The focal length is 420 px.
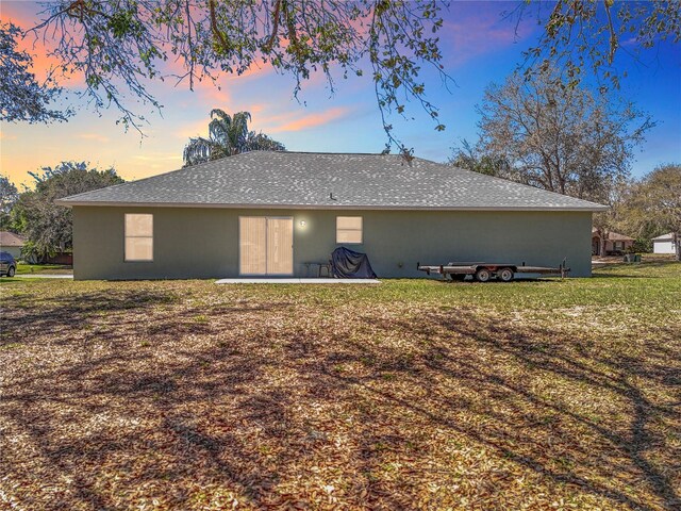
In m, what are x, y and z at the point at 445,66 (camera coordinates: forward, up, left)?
(6.46, 2.88, -1.60)

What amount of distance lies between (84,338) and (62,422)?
9.47ft

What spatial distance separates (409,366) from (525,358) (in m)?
1.59

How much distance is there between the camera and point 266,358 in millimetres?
5469

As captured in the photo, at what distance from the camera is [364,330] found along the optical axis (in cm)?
667

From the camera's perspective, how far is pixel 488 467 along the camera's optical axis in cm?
315

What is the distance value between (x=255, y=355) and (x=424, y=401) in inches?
92.2

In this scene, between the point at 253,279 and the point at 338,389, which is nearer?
the point at 338,389

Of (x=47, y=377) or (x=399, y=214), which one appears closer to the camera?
(x=47, y=377)

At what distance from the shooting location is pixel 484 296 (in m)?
10.1

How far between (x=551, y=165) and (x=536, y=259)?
1194cm

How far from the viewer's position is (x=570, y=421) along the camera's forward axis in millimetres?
3924

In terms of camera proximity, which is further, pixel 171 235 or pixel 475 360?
pixel 171 235

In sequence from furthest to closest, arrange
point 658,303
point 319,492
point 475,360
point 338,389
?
point 658,303, point 475,360, point 338,389, point 319,492

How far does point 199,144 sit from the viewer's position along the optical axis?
109 feet

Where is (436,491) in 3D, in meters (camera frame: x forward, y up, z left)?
(2.86, -1.59, -0.65)

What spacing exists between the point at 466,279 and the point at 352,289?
536 cm

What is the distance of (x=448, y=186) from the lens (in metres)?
17.2

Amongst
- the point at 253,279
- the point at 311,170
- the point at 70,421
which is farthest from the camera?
the point at 311,170

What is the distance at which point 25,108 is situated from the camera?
11086 mm

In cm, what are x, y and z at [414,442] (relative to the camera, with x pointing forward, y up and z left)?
(351, -155, -61)

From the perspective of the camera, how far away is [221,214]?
1504 cm

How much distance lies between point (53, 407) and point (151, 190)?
12.7 meters
